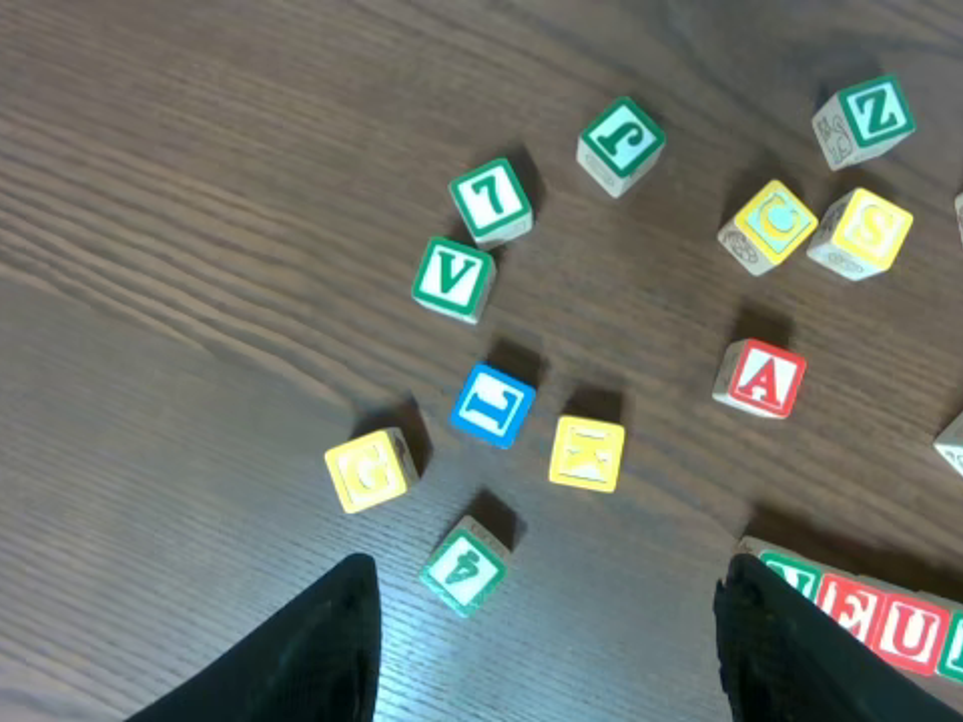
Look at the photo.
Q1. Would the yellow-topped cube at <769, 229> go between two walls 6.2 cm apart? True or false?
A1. True

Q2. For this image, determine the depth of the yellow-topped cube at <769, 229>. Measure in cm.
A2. 29.9 cm

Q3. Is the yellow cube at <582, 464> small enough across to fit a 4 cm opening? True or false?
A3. True

